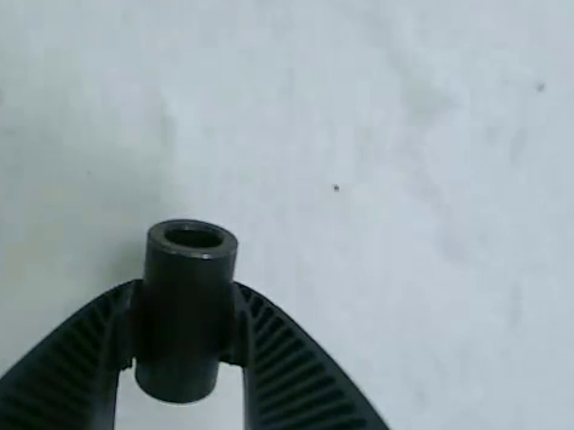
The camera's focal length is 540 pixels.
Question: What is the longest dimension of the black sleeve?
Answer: 0.042 metres

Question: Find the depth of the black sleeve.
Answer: 0.112 metres

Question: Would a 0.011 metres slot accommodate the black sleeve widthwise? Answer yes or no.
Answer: no

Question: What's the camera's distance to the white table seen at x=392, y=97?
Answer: 0.129 metres

